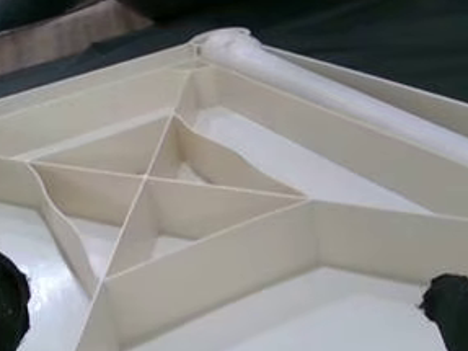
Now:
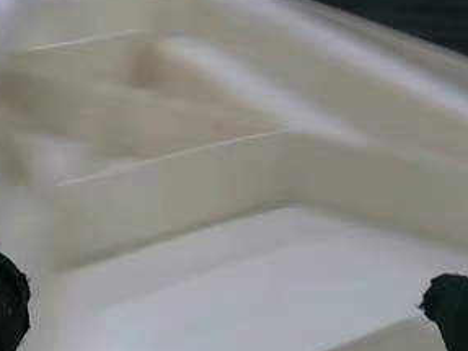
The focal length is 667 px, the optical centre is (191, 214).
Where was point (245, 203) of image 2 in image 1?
[275, 272]
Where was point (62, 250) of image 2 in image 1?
[109, 335]
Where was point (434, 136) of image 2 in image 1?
[454, 187]
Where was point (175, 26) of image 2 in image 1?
[208, 100]
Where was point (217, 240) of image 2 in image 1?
[251, 311]
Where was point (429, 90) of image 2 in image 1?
[445, 143]
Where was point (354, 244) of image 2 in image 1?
[380, 302]
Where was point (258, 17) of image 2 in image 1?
[283, 85]
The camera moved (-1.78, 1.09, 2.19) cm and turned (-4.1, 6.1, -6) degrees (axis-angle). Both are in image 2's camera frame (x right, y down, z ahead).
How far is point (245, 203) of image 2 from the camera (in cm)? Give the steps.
Match in image 1: (275, 272)
Lens distortion: small
Corrected for the turn = (275, 272) rotated by (4.1, -6.1, 6) degrees = (200, 229)
Parallax in x = 200 − 245 = -45 px
Pixels from centre = 200 − 191 = 9 px
Depth = (focal length × move right − pixels from centre × move ahead) ÷ parallax = (667 × (-1.78) − 9 × 2.19) ÷ (-45) = (-1187.26 − 19.71) ÷ (-45) = -1206.97 ÷ (-45) = 26.8 cm
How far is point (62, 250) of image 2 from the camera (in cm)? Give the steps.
Match in image 1: (109, 335)
Lens distortion: small
Corrected for the turn = (109, 335) rotated by (4.1, -6.1, 6) degrees = (27, 275)
Parallax in x = 27 − 62 = -35 px
Pixels from centre = 27 − 191 = -164 px
Depth = (focal length × move right − pixels from centre × move ahead) ÷ parallax = (667 × (-1.78) − (-164) × 2.19) ÷ (-35) = (-1187.26 − (-359.16)) ÷ (-35) = -828.1 ÷ (-35) = 23.7 cm
